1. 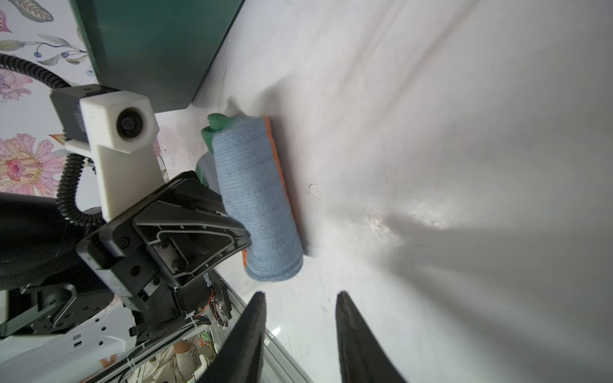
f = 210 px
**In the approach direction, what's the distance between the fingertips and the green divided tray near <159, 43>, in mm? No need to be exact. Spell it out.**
one hundred twelve millimetres

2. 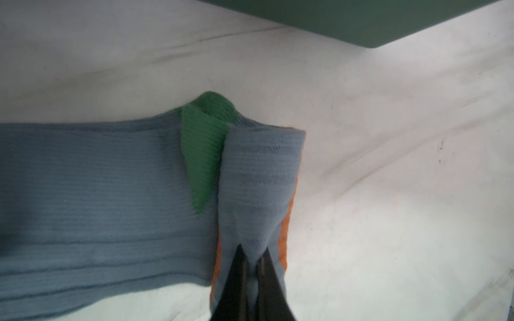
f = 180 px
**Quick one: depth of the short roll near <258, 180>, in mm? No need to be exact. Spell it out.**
eighty-one millimetres

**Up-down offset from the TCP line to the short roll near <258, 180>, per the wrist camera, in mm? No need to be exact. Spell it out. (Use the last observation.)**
up forty millimetres

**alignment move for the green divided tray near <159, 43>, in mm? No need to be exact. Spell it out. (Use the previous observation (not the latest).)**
left ninety-four millimetres; up one hundred one millimetres

